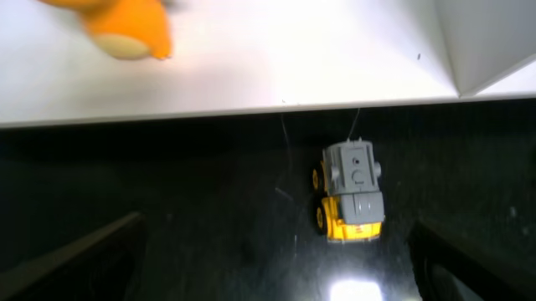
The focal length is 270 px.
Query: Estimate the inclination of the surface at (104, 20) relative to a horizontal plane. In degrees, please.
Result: 77
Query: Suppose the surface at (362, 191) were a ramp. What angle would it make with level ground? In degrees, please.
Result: 4
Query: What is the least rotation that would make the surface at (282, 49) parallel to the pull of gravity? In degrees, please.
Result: 89
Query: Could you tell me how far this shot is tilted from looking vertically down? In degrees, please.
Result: 14
